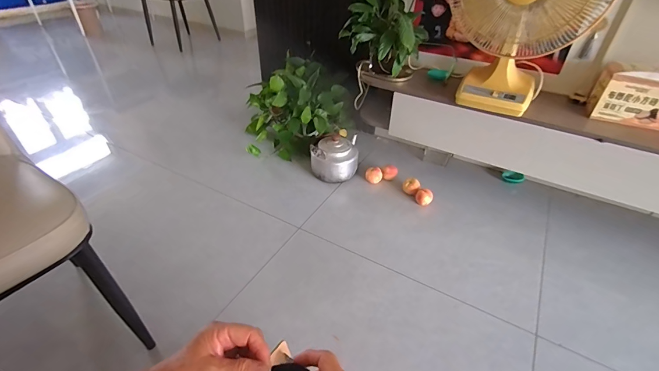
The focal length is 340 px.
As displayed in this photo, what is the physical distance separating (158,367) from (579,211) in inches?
61.05

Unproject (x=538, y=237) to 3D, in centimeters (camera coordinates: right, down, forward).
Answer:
(74.7, 18.7, 118.6)

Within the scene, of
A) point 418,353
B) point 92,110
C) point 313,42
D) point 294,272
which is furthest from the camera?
point 92,110

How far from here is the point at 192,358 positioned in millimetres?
347

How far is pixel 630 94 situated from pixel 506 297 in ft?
2.376

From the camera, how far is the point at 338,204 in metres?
1.312

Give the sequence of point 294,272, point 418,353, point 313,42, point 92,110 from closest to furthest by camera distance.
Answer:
point 418,353 → point 294,272 → point 313,42 → point 92,110

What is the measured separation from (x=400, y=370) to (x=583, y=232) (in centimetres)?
92.1

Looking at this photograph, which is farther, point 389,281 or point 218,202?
point 218,202

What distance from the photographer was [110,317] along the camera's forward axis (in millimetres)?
1006

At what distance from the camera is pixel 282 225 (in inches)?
45.06

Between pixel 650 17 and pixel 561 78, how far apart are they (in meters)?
0.316

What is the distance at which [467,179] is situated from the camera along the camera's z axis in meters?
1.463

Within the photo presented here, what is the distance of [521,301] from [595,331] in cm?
18.5

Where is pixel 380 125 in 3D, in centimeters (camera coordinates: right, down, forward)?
(21.9, -25.6, 143.4)

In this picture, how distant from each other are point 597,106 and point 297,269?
1.087 meters

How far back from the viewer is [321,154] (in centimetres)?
135.3

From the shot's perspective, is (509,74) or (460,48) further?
(460,48)

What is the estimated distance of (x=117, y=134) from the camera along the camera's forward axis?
184.7cm

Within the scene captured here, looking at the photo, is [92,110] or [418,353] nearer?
[418,353]

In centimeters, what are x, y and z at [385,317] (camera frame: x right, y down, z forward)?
(15.8, 37.0, 93.4)

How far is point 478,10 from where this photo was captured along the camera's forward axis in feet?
3.200

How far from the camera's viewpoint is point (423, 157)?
61.34 inches
